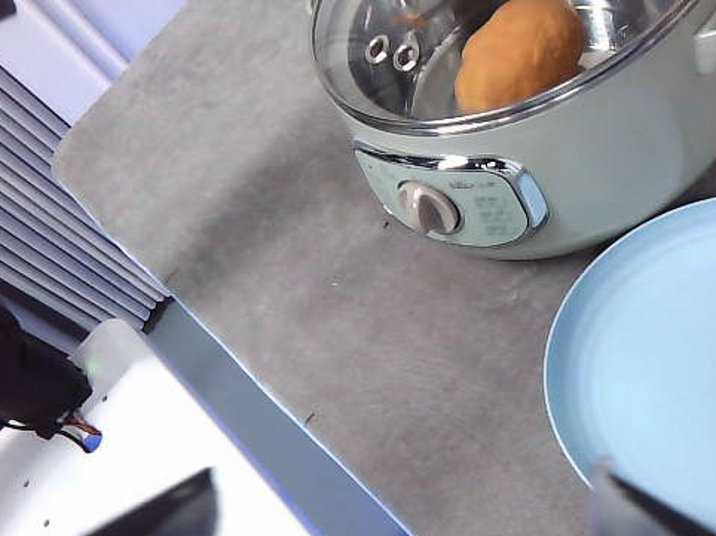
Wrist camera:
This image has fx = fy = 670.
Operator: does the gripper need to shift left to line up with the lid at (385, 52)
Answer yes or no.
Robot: yes
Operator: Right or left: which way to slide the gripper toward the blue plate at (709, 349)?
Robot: right
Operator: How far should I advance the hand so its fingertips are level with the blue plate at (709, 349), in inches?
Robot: 8.7
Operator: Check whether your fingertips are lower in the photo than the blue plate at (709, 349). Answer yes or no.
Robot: yes
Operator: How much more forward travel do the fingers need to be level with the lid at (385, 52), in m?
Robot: 0.361
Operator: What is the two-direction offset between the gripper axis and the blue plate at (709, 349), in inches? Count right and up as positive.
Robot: (6.4, -2.2)
